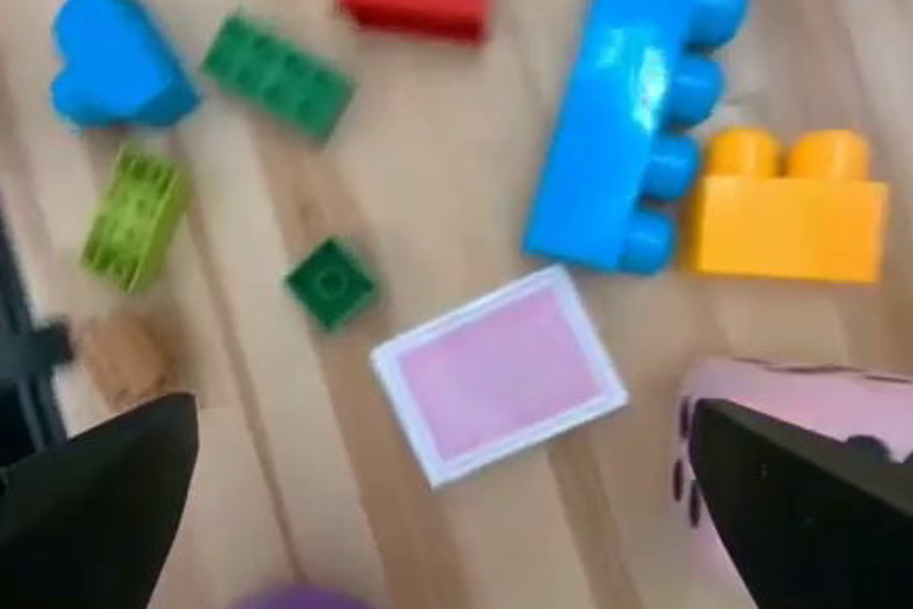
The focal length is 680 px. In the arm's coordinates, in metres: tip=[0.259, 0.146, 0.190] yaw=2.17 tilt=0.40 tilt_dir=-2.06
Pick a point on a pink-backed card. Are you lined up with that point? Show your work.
Pink-backed card: pixel (497, 376)
Where the gripper would land: (492, 349)
Gap right in the image ≈ 0.002 m
Gap up in the image ≈ -0.011 m
Image right, in the arm's axes = (cos(yaw), sin(yaw)) = (cos(2.17), sin(2.17)) = (-0.564, 0.826)
Image up, in the arm's axes = (-sin(yaw), cos(yaw)) = (-0.826, -0.564)
Move = gap right · image right + gap up · image up = 0.002 · (-0.564, 0.826) + (-0.011) · (-0.826, -0.564) = (0.008, 0.008) m
Goal = tip + move = (0.259, 0.146) + (0.008, 0.008) = (0.267, 0.154) m
Length of the move = √(0.008² + 0.008²) = 0.011 m
Lined up (within 0.02 m)? 0.011 < 0.02, so yes
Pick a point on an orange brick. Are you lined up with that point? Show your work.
Orange brick: pixel (784, 224)
Where the gripper would land: (492, 349)
Gap right in the image ≈ 0.111 m
Gap up in the image ≈ 0.050 m
Image right, in the arm's axes = (cos(yaw), sin(yaw)) = (cos(2.17), sin(2.17)) = (-0.564, 0.826)
Image up, in the arm's axes = (-sin(yaw), cos(yaw)) = (-0.826, -0.564)
Move = gap right · image right + gap up · image up = 0.111 · (-0.564, 0.826) + 0.050 · (-0.826, -0.564) = (-0.104, 0.063) m
Goal = tip + move = (0.259, 0.146) + (-0.104, 0.063) = (0.155, 0.209) m
Length of the move = √((-0.104)² + 0.063²) = 0.122 m
Lined up (within 0.02 m)? 0.122 ≥ 0.02, so no
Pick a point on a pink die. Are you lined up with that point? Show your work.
Pink die: pixel (899, 418)
Where the gripper would land: (492, 349)
Gap right in the image ≈ 0.130 m
Gap up in the image ≈ -0.016 m
Image right, in the arm's axes = (cos(yaw), sin(yaw)) = (cos(2.17), sin(2.17)) = (-0.564, 0.826)
Image up, in the arm's axes = (-sin(yaw), cos(yaw)) = (-0.826, -0.564)
Move = gap right · image right + gap up · image up = 0.130 · (-0.564, 0.826) + (-0.016) · (-0.826, -0.564) = (-0.060, 0.116) m
Goal = tip + move = (0.259, 0.146) + (-0.060, 0.116) = (0.199, 0.262) m
Length of the move = √((-0.060)² + 0.116²) = 0.131 m
Lined up (within 0.02 m)? 0.131 ≥ 0.02, so no
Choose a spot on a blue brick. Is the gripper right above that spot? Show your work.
Blue brick: pixel (668, 9)
Where the gripper would land: (492, 349)
Gap right in the image ≈ 0.068 m
Gap up in the image ≈ 0.134 m
Image right, in the arm's axes = (cos(yaw), sin(yaw)) = (cos(2.17), sin(2.17)) = (-0.564, 0.826)
Image up, in the arm's axes = (-sin(yaw), cos(yaw)) = (-0.826, -0.564)
Move = gap right · image right + gap up · image up = 0.068 · (-0.564, 0.826) + 0.134 · (-0.826, -0.564) = (-0.149, -0.019) m
Goal = tip + move = (0.259, 0.146) + (-0.149, -0.019) = (0.110, 0.127) m
Length of the move = √((-0.149)² + (-0.019)²) = 0.150 m
Lined up (within 0.02 m)? 0.150 ≥ 0.02, so no
